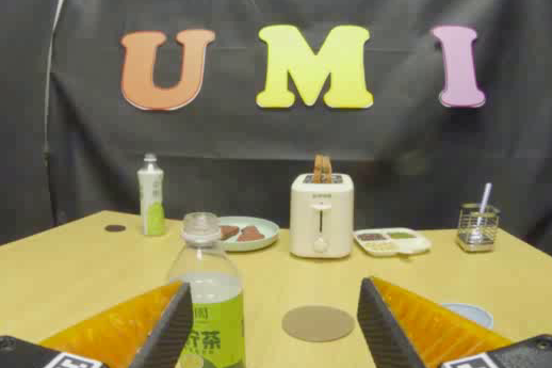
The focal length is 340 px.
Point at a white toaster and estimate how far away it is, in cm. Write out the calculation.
Pixel: (321, 214)
Opposite edges: (290, 215), (353, 215)
Span in pixels = 353 − 290 = 63 px
True span ≈ 12.1 cm
Depth = focal length × true span ÷ span in pixels = 340 × 12.1 ÷ 63 = 65.3 cm
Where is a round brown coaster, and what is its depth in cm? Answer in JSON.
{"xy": [318, 324], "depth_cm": 37.6}
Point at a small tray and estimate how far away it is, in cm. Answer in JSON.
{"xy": [391, 242], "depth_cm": 67.7}
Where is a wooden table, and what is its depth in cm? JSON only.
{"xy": [16, 285], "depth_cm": 36.1}
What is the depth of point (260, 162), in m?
0.960
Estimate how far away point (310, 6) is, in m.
0.977
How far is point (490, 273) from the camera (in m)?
0.491
